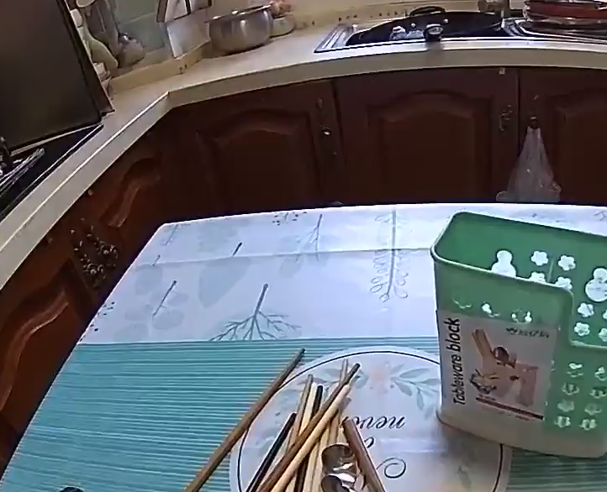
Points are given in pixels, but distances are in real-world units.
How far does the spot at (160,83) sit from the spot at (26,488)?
92.9 cm
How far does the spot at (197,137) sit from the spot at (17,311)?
57.6 cm
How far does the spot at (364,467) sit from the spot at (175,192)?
82.8 cm
